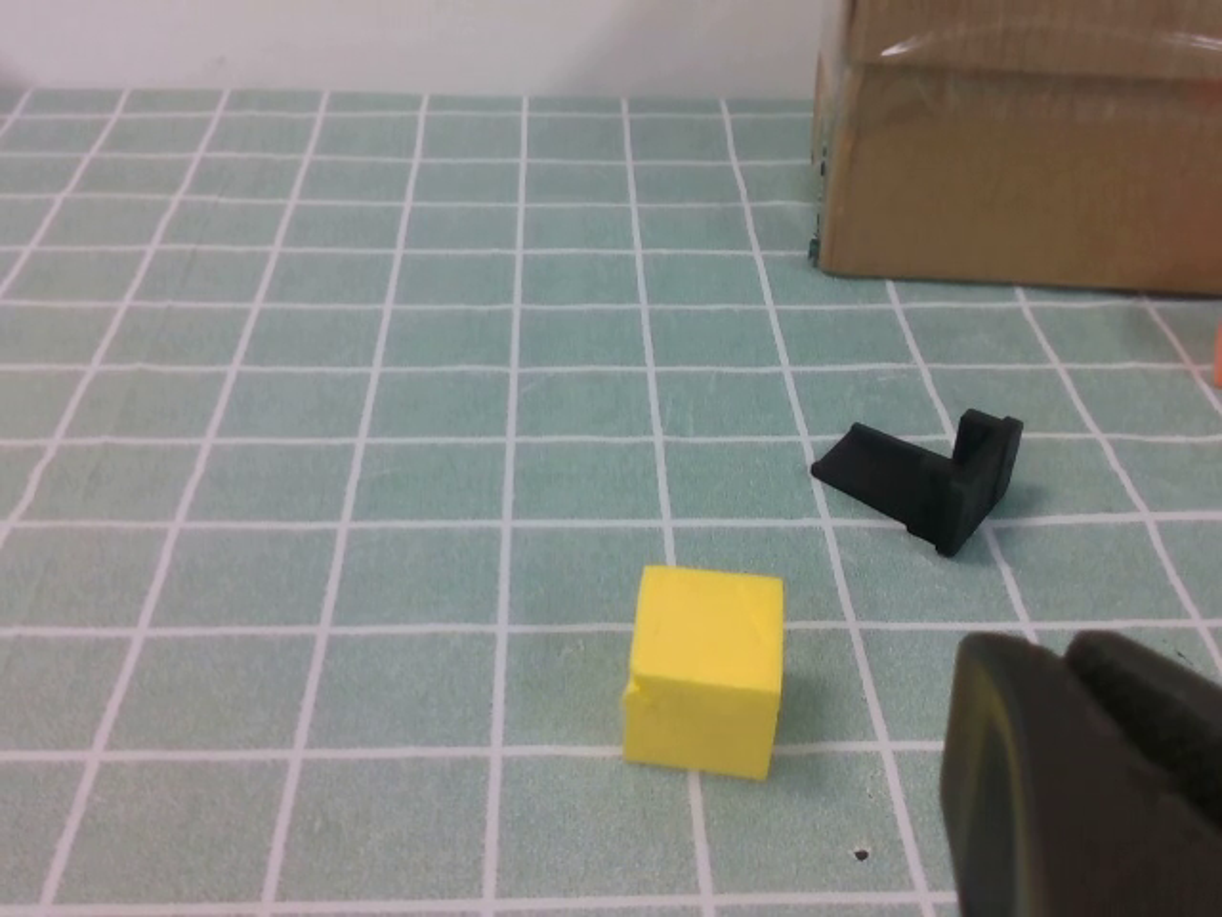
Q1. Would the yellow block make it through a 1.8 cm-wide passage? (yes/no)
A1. No.

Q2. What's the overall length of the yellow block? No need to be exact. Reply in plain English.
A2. 5 cm.

